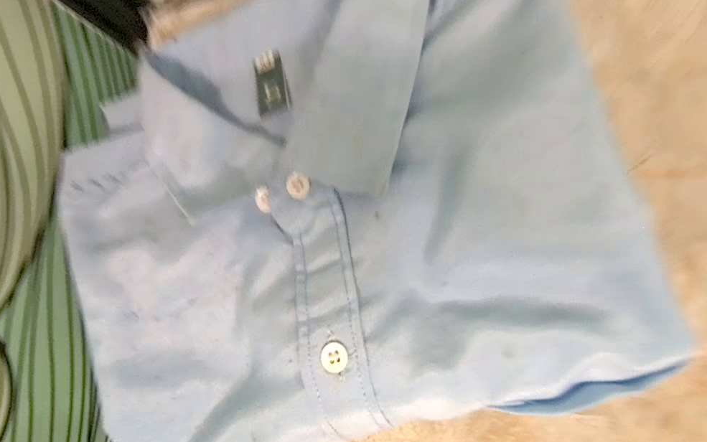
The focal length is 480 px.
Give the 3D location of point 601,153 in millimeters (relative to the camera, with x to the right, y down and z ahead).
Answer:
(90, -22, 175)

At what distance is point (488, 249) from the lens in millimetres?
188

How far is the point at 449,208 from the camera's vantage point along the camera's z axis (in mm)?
198

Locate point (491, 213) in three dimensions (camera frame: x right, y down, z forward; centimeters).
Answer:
(5.4, -0.2, 18.9)

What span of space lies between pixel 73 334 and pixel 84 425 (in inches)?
2.31

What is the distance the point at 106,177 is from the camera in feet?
0.909

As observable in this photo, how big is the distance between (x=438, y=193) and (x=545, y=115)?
4.9 cm

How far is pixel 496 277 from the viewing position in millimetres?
187

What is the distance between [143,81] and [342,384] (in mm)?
190

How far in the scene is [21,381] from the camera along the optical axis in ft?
0.943

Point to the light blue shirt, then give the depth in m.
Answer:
(347, 238), 0.214 m

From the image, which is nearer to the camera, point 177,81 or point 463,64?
point 463,64

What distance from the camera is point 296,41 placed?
0.254 meters

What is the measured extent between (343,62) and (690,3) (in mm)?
159

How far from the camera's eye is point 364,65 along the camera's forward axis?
0.724 ft

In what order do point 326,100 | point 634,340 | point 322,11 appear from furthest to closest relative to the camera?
point 322,11, point 326,100, point 634,340

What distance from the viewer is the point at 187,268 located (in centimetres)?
24.8

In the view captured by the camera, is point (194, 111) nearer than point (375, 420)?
No
